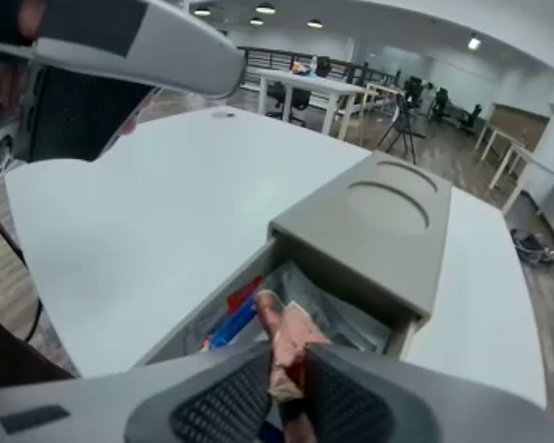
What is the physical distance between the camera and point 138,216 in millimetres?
251

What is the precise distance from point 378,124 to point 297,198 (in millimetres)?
4486

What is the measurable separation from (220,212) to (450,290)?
0.895ft

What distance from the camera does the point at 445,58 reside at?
426.3 cm

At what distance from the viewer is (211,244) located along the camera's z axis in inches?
9.11

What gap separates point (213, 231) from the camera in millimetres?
246

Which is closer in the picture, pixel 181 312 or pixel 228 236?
pixel 181 312

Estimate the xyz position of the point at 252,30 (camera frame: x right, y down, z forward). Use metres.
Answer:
(-0.654, -4.628, 4.835)

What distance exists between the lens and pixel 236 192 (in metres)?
0.311

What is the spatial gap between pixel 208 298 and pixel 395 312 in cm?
11.2

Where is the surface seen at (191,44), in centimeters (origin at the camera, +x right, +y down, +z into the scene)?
(-3.2, -6.4, 7.3)

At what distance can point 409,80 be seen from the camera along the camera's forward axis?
4.757 meters

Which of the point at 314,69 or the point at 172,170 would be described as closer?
the point at 172,170

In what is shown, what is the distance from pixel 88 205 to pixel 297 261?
0.273 m

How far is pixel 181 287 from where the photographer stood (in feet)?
0.613

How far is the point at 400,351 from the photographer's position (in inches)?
4.19

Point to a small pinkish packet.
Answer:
(294, 333)

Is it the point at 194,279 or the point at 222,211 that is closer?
the point at 194,279
